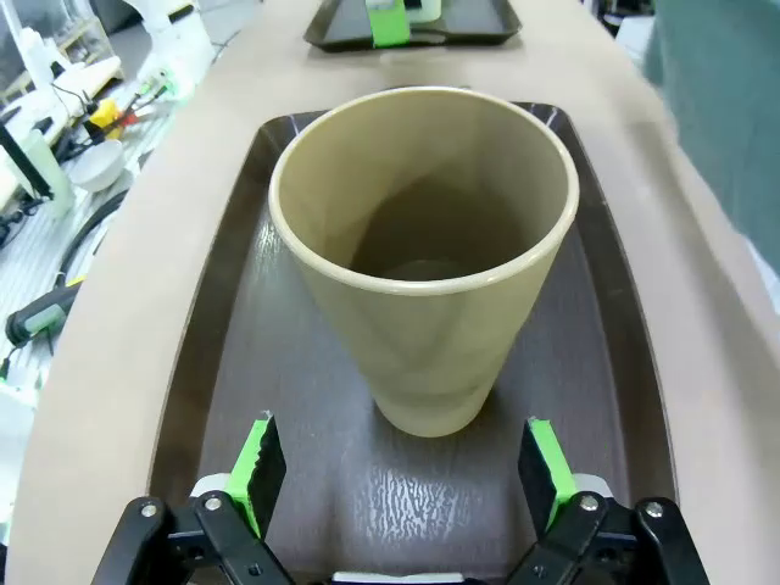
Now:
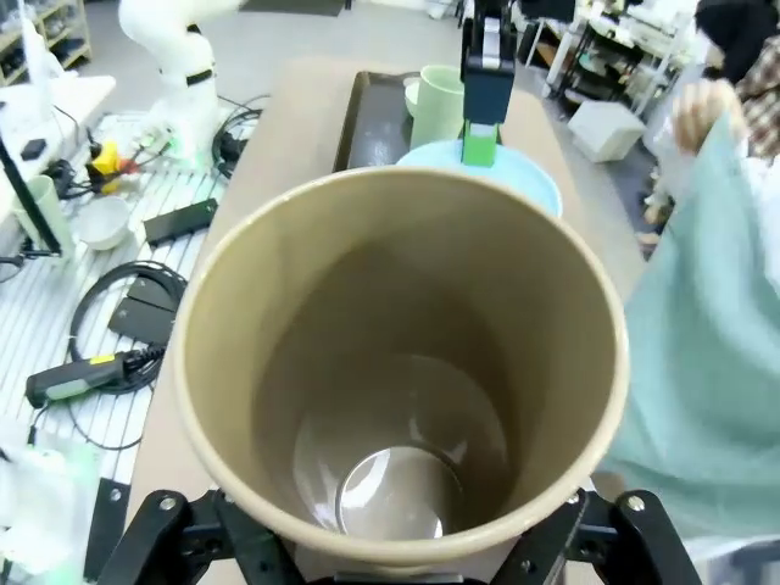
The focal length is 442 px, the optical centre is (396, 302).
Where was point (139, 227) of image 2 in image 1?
[135, 165]
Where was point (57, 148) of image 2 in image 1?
[64, 124]
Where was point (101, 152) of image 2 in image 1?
[98, 108]
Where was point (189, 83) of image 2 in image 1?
[172, 20]
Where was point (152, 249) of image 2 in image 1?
hidden
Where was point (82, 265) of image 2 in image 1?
[80, 210]
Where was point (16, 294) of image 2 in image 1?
[19, 253]
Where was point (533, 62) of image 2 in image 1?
out of view
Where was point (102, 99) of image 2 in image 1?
[109, 76]
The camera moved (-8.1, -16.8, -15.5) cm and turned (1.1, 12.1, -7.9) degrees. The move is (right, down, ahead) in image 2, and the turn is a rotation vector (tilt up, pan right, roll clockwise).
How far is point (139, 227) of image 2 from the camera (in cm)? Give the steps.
Same point in image 1: (135, 165)
Lens distortion: too large to triangulate
Estimated depth ≈ 72.6 cm
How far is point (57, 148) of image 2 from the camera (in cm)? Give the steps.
Same point in image 1: (64, 124)
Lens distortion: too large to triangulate
Estimated depth ≈ 75.2 cm
